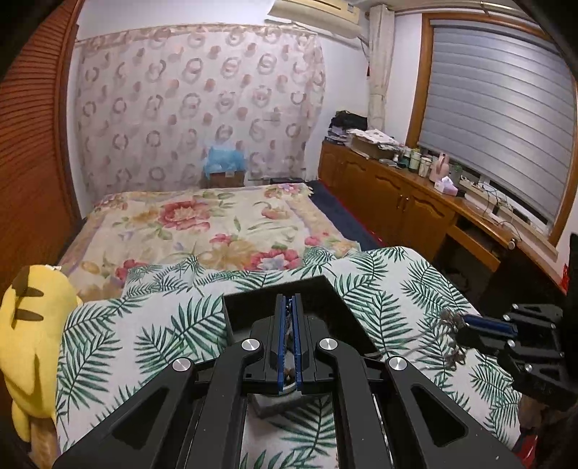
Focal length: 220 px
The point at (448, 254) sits 125 centimeters from the camera.
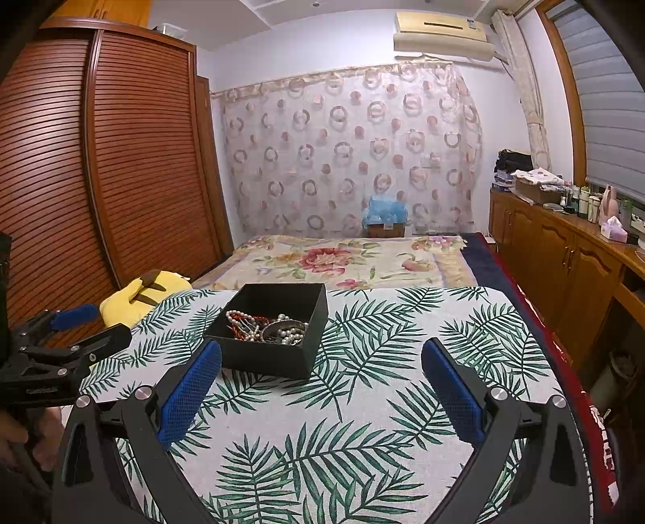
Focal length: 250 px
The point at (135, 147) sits 75 centimeters from the camera.
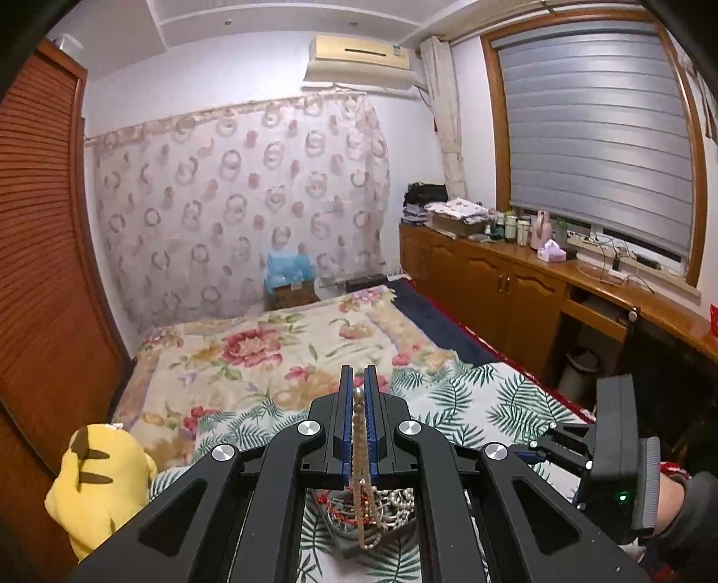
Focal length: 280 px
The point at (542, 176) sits 139 centimeters from the camera.
